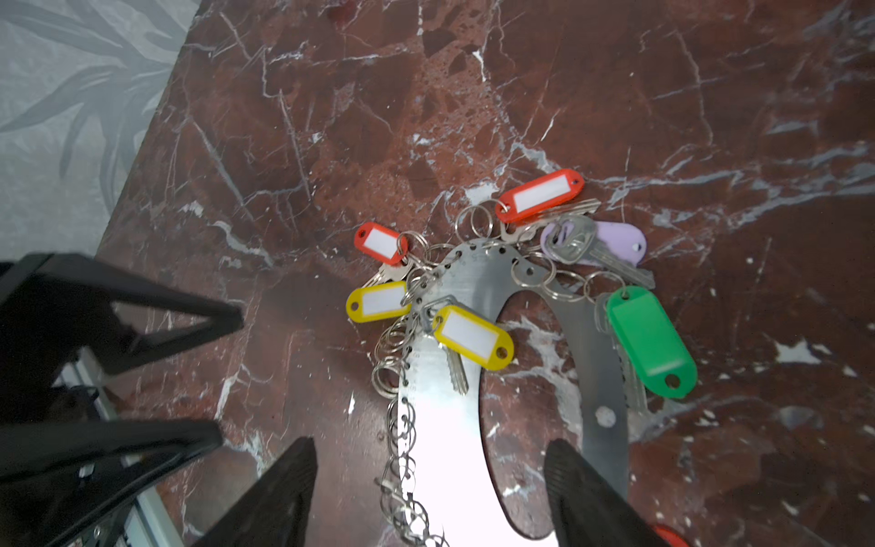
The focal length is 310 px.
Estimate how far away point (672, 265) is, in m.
0.147
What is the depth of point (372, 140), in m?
0.250
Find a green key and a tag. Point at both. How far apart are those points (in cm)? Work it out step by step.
Green key: at (663, 363), depth ≈ 13.8 cm
Tag: at (466, 333), depth ≈ 17.7 cm
Offset in the image plane ≈ 8.4 cm
Depth offset = 17.7 - 13.8 = 3.9 cm
Total distance = √(offset in the image plane² + depth offset²) = √(8.4² + 3.9²) = 9.3 cm
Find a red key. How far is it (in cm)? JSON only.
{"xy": [375, 238], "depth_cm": 22.3}
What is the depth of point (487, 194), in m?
0.197
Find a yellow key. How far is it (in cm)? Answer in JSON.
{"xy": [372, 302], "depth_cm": 20.8}
